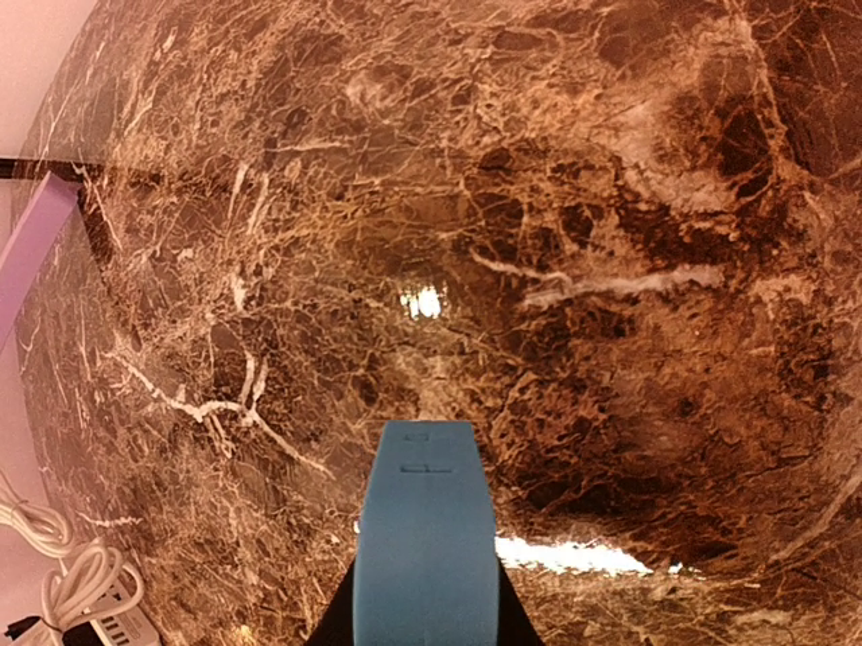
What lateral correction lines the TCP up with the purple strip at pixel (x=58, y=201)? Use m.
For the purple strip at pixel (x=58, y=201): 0.284 m to the left.

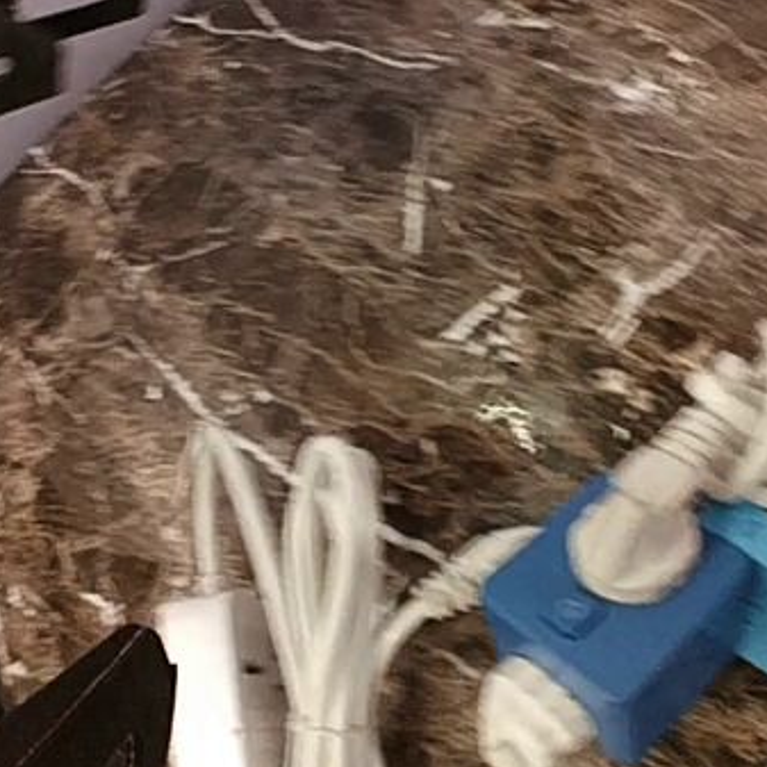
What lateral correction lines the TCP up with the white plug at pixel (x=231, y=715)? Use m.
For the white plug at pixel (x=231, y=715): 0.088 m to the left.

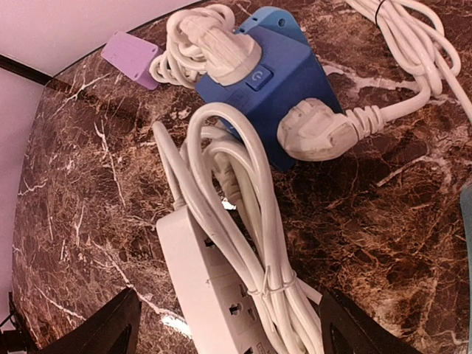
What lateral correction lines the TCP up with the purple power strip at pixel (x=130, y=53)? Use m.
For the purple power strip at pixel (x=130, y=53): 0.130 m to the left.

